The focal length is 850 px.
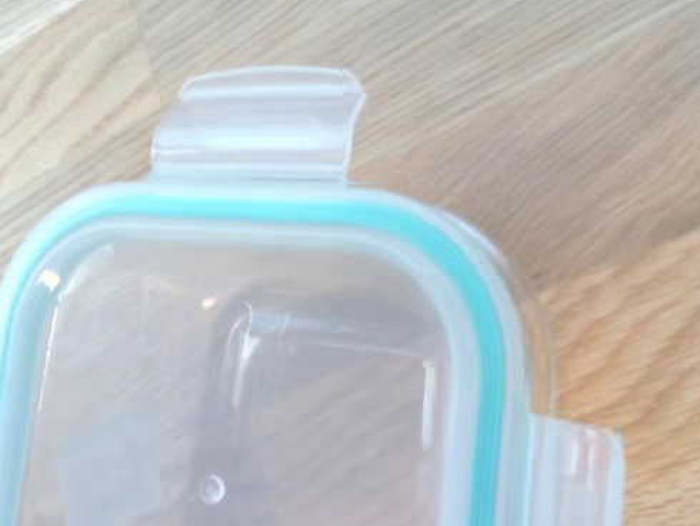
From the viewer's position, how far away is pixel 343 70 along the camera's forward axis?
0.245m

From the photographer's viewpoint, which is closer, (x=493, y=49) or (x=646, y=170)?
(x=646, y=170)

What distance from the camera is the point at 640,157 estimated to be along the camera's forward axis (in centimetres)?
20.7

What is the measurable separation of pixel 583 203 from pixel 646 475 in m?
0.066

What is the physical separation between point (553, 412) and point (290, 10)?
138 millimetres

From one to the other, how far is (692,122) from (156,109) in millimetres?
159

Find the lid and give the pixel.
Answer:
[243,396]

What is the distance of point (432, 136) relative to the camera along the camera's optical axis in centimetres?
23.1

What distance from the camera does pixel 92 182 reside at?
280 mm

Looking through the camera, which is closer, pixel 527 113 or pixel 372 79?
pixel 527 113

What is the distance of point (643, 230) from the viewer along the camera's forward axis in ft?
0.671

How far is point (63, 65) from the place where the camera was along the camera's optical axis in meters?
0.292

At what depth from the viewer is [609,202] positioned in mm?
209

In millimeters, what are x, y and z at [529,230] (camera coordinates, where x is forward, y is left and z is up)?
(216, -45, 8)

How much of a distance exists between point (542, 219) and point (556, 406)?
0.046m

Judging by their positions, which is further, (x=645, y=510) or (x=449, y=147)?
(x=449, y=147)

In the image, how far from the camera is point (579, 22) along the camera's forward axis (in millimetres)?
217

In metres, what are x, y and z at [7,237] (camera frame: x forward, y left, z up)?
(0.293, 0.116, 0.008)
